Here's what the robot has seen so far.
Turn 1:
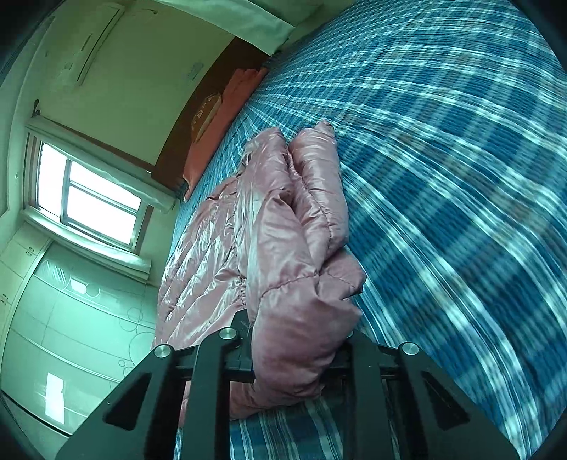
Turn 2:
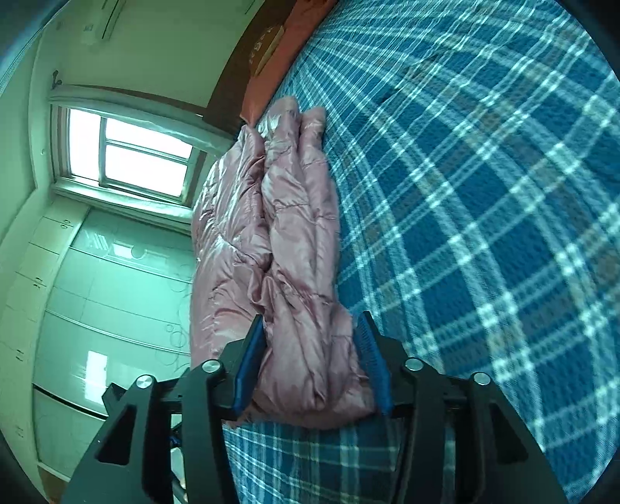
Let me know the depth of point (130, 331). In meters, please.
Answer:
1.64 m
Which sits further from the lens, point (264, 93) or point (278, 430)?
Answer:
point (264, 93)
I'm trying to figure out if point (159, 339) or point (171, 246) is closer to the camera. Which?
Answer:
point (159, 339)
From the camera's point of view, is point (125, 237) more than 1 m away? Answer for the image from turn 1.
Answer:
yes
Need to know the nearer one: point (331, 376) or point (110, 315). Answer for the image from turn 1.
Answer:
point (331, 376)
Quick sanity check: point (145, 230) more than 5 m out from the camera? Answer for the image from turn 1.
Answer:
no
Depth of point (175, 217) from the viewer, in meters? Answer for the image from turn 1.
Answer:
2.00 m
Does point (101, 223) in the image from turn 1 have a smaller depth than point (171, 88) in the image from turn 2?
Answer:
no
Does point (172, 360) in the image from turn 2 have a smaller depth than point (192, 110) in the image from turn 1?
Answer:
no
